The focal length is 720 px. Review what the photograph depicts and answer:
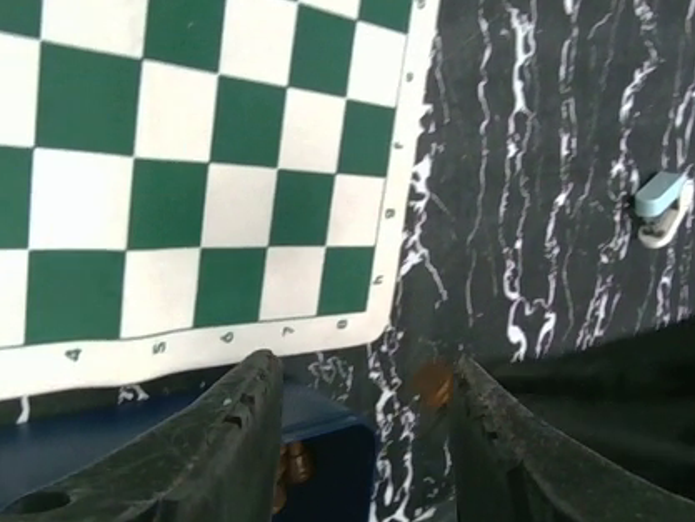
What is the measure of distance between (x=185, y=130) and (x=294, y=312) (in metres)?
0.110

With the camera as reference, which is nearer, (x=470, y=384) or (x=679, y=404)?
(x=470, y=384)

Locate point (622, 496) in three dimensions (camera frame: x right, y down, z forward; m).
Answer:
(0.029, 0.024, 0.073)

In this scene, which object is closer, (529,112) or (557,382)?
(557,382)

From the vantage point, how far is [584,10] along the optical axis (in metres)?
0.487

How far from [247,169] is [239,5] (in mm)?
69

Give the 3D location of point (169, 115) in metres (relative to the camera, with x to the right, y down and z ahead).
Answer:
(-0.071, -0.058, 0.292)

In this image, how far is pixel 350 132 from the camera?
364 millimetres

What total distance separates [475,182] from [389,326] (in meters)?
0.106

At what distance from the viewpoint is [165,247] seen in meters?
0.306

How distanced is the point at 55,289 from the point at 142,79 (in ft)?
0.284

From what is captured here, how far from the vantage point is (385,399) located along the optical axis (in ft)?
1.428

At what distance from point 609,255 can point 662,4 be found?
0.669 feet

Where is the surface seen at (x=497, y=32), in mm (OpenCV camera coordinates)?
(89, -135, 427)

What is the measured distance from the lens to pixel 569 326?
1.909 feet

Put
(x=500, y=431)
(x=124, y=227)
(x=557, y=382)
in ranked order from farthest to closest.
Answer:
(x=124, y=227) > (x=557, y=382) > (x=500, y=431)

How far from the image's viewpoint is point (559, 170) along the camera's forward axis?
0.513 metres

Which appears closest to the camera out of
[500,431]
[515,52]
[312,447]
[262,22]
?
[500,431]

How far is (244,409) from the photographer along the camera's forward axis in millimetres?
107

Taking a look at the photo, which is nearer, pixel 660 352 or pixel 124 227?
pixel 660 352

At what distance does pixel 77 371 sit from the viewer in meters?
0.290

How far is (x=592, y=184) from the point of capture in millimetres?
553

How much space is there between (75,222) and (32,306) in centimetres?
3.5
